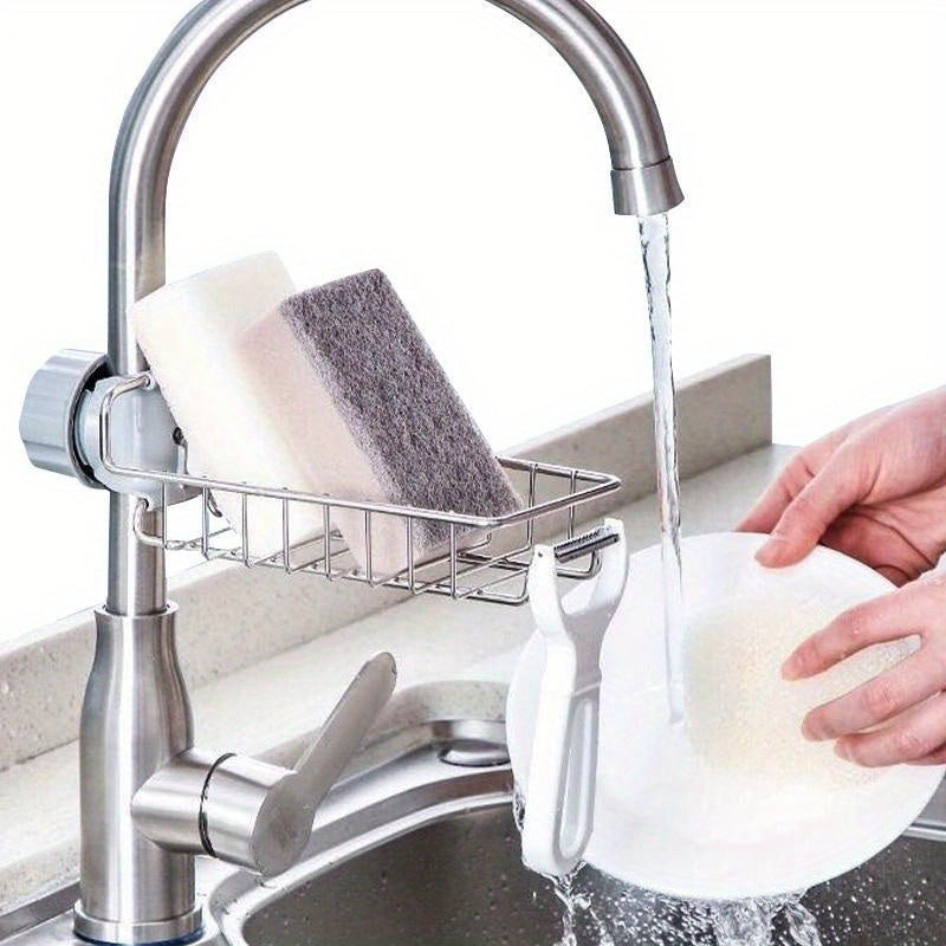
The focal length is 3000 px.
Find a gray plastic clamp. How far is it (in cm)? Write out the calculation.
Pixel: (79, 429)
Opposite edges: (30, 384), (195, 491)
Span in pixels = sqrt((195 - 30)^2 + (491 - 384)^2) = 197 px
Real span ≈ 8.2 cm
Depth = focal length * real span / span in pixels = 3000 * 8.2 / 197 = 124.9 cm
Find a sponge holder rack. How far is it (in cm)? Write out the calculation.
Pixel: (163, 484)
Opposite edges: (21, 432), (594, 569)
Span in pixels = sqrt((594 - 21)^2 + (569 - 432)^2) = 589 px
Real span ≈ 24.4 cm
Depth = focal length * real span / span in pixels = 3000 * 24.4 / 589 = 124.3 cm
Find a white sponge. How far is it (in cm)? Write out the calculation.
Pixel: (224, 388)
Opposite edges: (195, 277), (269, 554)
Span in pixels = sqrt((269 - 195)^2 + (554 - 277)^2) = 287 px
Real span ≈ 11.6 cm
Depth = focal length * real span / span in pixels = 3000 * 11.6 / 287 = 121.3 cm
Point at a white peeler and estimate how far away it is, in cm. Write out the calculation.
Pixel: (569, 707)
Opposite edges: (551, 874), (608, 519)
Span in pixels = sqrt((608 - 551)^2 + (874 - 519)^2) = 360 px
Real span ≈ 14.2 cm
Depth = focal length * real span / span in pixels = 3000 * 14.2 / 360 = 118.3 cm
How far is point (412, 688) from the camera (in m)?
1.629
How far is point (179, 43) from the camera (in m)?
1.213
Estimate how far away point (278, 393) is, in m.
1.224
